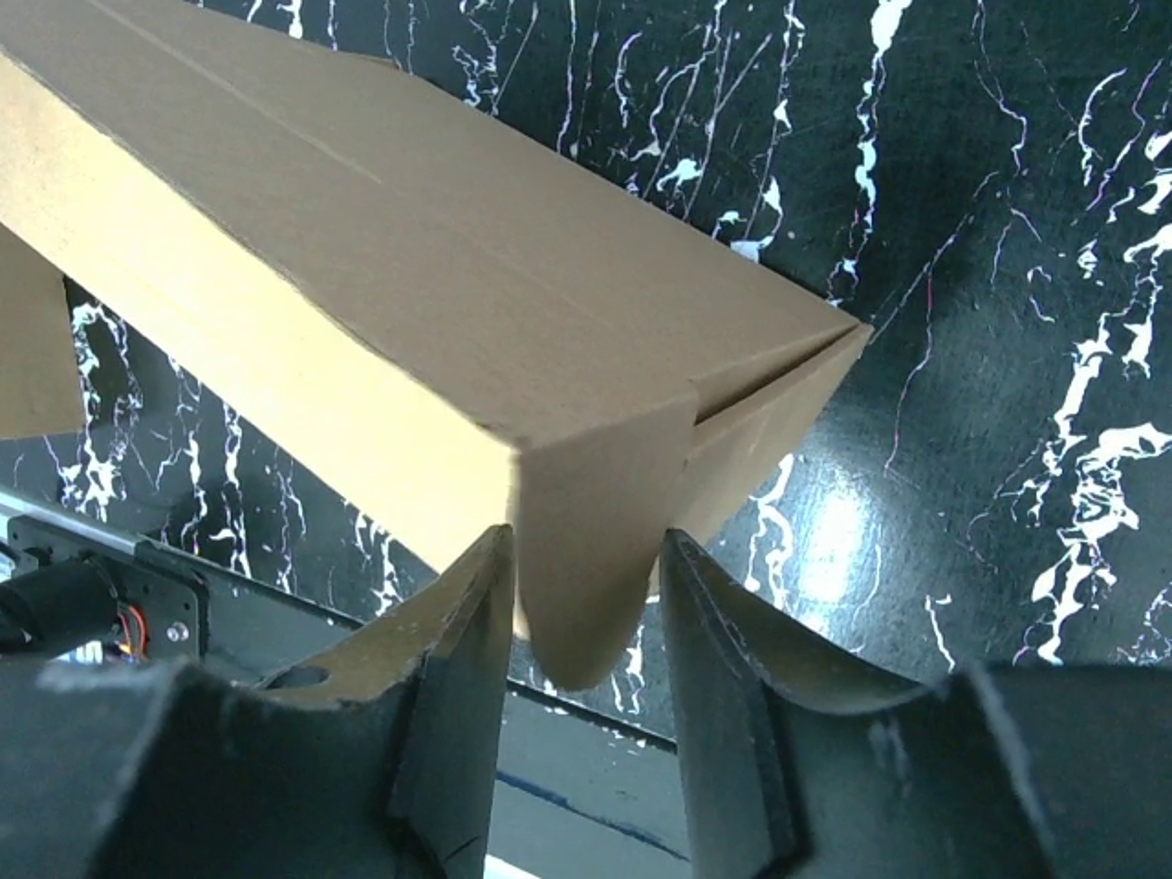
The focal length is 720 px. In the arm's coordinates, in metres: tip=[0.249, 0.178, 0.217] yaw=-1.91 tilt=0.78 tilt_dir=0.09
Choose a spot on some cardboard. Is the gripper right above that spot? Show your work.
Cardboard: pixel (473, 334)
Spot straight below the gripper: (586, 539)
Gap right in the image ≈ -0.031 m
Gap up in the image ≈ 0.042 m
Image right, in the arm's axes = (cos(yaw), sin(yaw)) = (cos(-1.91), sin(-1.91)) = (-0.333, -0.943)
Image up, in the arm's axes = (-sin(yaw), cos(yaw)) = (0.943, -0.333)
Move = gap right × image right + gap up × image up = -0.031 × (-0.333, -0.943) + 0.042 × (0.943, -0.333) = (0.050, 0.015) m
New position = tip + move = (0.249, 0.178) + (0.050, 0.015) = (0.299, 0.193) m
Distance to move = √(0.050² + 0.015²) = 0.052 m
Lined up (within 0.02 m)? 0.052 ≥ 0.02, so no
